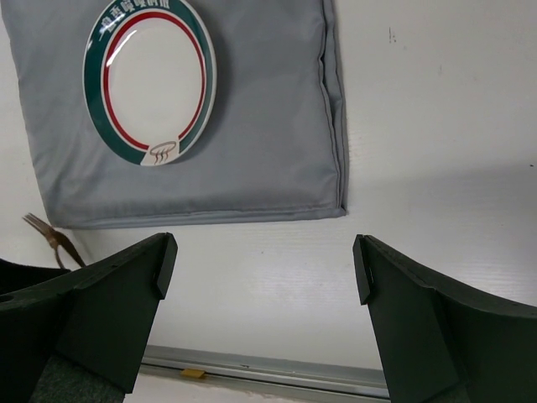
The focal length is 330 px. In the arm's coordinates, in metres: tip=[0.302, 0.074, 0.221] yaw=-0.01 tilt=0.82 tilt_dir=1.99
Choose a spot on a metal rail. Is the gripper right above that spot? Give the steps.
Metal rail: at (277, 367)
Spot straight below the gripper: (352, 191)
Error right in the image ≈ -0.084 m
Error up in the image ≈ -0.225 m
Image right, in the arm's axes = (cos(yaw), sin(yaw)) = (cos(-0.01), sin(-0.01)) = (1.000, -0.010)
Image up, in the arm's axes = (-sin(yaw), cos(yaw)) = (0.010, 1.000)
Move = error right × image right + error up × image up = -0.084 × (1.000, -0.010) + (-0.225) × (0.010, 1.000) = (-0.086, -0.224) m
New position = tip + move = (0.302, 0.074) + (-0.086, -0.224) = (0.216, -0.150) m
Distance to move = √((-0.086)² + (-0.224)²) = 0.240 m
Lined up (within 0.02 m)? 0.240 ≥ 0.02, so no
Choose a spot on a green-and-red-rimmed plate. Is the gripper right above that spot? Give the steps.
Green-and-red-rimmed plate: at (151, 80)
Spot straight below the gripper: (352, 191)
Error right in the image ≈ -0.244 m
Error up in the image ≈ 0.125 m
Image right, in the arm's axes = (cos(yaw), sin(yaw)) = (cos(-0.01), sin(-0.01)) = (1.000, -0.010)
Image up, in the arm's axes = (-sin(yaw), cos(yaw)) = (0.010, 1.000)
Move = error right × image right + error up × image up = -0.244 × (1.000, -0.010) + 0.125 × (0.010, 1.000) = (-0.243, 0.127) m
New position = tip + move = (0.302, 0.074) + (-0.243, 0.127) = (0.059, 0.201) m
Distance to move = √((-0.243)² + 0.127²) = 0.274 m
Lined up (within 0.02 m)? 0.274 ≥ 0.02, so no
